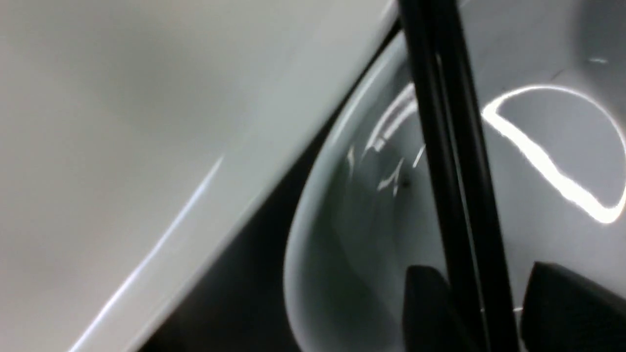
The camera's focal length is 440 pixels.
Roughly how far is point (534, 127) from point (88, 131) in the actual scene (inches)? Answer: 4.7 inches.
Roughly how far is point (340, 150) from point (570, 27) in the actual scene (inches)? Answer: 2.6 inches.
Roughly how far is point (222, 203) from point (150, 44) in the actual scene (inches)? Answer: 1.8 inches.
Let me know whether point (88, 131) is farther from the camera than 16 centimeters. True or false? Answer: False.
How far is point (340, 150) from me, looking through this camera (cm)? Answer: 11.2 centimeters.
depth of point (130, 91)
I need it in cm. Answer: 11.4 centimeters.
